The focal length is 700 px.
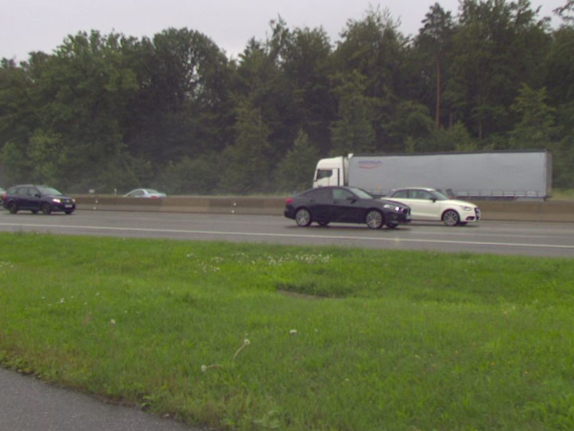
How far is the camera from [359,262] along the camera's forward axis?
1288cm

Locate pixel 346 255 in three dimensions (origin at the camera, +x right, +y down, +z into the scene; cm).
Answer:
(116, 75, 1376)

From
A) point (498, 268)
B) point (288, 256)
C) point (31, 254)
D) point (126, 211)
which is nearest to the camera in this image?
point (498, 268)

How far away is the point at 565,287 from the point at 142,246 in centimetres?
928

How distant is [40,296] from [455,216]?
19.8m

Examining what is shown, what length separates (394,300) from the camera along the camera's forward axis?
9.73m

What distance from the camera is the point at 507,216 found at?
31504mm

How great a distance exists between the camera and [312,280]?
11.9m

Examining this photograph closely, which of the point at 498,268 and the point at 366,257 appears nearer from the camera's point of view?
the point at 498,268

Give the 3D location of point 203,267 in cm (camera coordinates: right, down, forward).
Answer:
(-159, 97, 1336)

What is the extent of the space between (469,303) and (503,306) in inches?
18.9

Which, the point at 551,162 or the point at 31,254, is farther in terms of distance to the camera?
the point at 551,162

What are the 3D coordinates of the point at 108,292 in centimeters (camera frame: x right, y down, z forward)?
(-254, 105, 984)

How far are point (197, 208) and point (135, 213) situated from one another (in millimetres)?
4584

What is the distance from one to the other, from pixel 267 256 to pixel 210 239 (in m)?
4.32

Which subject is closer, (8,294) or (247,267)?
(8,294)

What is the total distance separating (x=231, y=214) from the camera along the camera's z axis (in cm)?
3818

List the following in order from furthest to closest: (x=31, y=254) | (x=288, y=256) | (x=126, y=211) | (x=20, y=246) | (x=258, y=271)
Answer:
(x=126, y=211) → (x=20, y=246) → (x=31, y=254) → (x=288, y=256) → (x=258, y=271)

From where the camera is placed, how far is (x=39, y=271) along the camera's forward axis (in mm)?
14041

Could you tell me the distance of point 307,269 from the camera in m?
12.7

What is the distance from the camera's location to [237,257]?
13.7 meters

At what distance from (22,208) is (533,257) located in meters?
30.4

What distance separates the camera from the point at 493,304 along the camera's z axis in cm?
987
